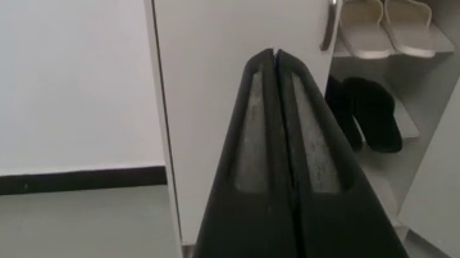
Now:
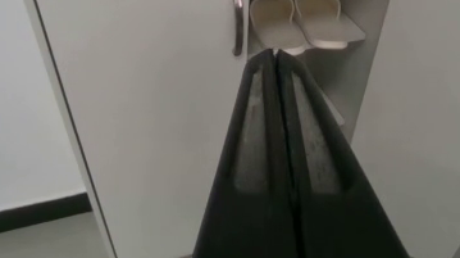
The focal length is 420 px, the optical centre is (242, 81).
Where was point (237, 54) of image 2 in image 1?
[324, 49]
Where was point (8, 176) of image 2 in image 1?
[92, 140]
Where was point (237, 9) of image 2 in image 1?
[331, 5]
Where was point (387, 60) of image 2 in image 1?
out of view
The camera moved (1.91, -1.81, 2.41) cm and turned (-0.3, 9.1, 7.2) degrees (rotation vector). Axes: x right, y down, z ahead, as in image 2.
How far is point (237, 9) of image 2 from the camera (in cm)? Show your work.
In image 1: (331, 5)
Lens distortion: small
Corrected for the turn = (331, 5) rotated by (0.3, -9.1, -7.2) degrees = (253, -2)
Disparity in x = 253 − 237 = 16 px
Pixels from centre = 253 − 242 = 11 px
Depth = (focal length × move right − pixels from centre × move ahead) / disparity = (420 × 1.91 − 11 × 2.41) / 16 = (802.2 − 26.51) / 16 = 775.69 / 16 = 48.5 cm
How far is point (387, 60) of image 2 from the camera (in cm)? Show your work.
In image 1: out of view, so can't triangulate
Estimated depth ≈ 65.2 cm
